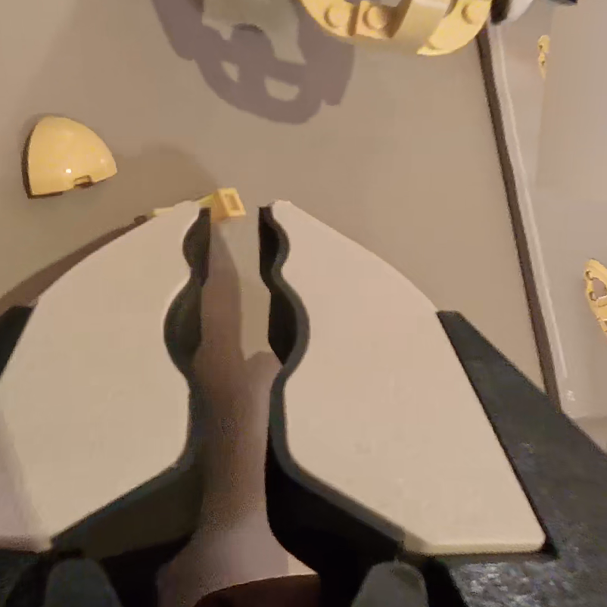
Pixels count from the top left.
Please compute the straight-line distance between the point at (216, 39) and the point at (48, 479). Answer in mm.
152 millimeters
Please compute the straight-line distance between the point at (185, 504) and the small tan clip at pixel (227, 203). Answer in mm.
100 millimeters
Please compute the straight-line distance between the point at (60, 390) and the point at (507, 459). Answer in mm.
56 millimeters
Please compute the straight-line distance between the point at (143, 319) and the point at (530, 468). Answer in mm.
55 millimeters
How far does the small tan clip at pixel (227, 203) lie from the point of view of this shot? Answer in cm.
15.9 centimeters
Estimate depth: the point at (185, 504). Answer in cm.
7.4 centimeters
